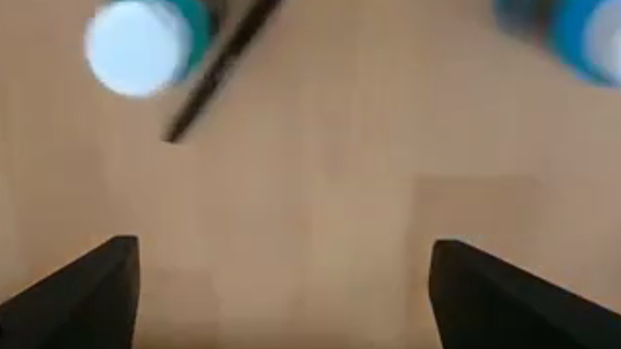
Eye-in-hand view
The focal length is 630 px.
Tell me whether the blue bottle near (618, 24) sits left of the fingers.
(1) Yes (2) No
(2) No
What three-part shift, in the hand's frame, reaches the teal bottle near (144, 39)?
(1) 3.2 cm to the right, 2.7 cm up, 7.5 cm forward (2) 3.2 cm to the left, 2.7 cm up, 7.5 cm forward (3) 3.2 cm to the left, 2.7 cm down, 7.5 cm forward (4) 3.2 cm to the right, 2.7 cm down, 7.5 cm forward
(2) 3.2 cm to the left, 2.7 cm up, 7.5 cm forward
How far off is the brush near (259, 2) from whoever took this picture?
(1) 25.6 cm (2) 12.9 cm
(1) 25.6 cm
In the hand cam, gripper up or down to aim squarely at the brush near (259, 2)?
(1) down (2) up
(2) up
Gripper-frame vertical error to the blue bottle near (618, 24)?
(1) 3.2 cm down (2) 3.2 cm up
(2) 3.2 cm up
